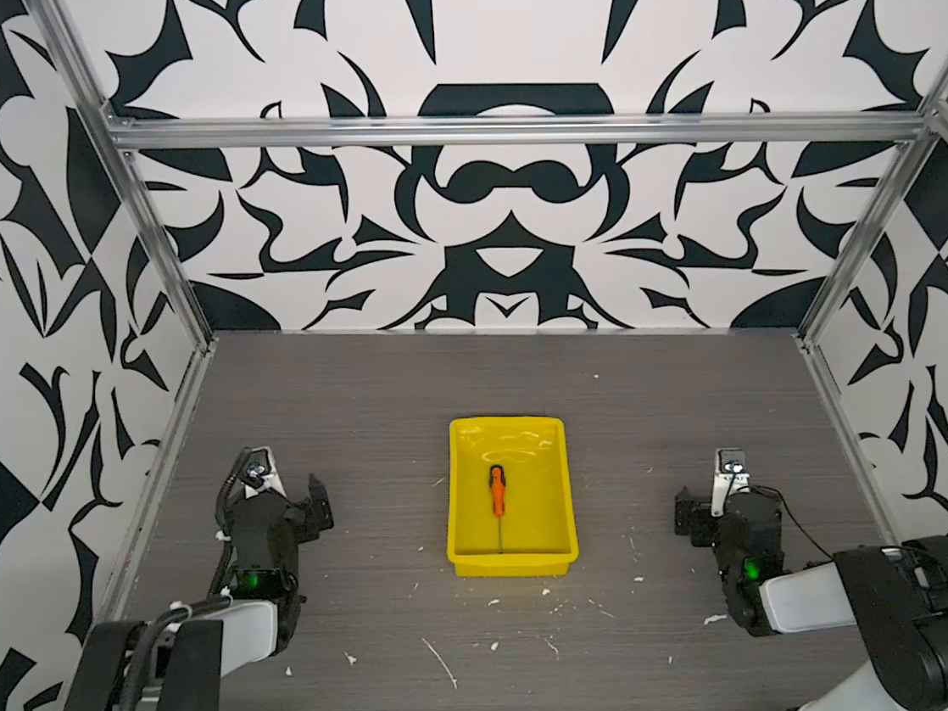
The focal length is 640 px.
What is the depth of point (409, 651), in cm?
86.0
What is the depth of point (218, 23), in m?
0.851
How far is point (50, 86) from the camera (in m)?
0.858
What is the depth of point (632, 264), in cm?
117.0
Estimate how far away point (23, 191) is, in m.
0.794
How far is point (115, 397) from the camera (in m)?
1.006
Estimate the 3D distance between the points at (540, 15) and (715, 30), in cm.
23.7
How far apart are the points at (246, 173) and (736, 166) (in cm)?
78.5
